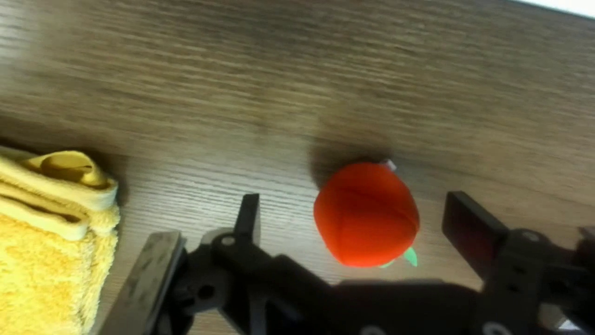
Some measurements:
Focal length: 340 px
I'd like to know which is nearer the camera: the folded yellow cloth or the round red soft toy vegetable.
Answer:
The round red soft toy vegetable is closest.
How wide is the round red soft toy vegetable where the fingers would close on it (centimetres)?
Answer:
Maybe 4.8 cm.
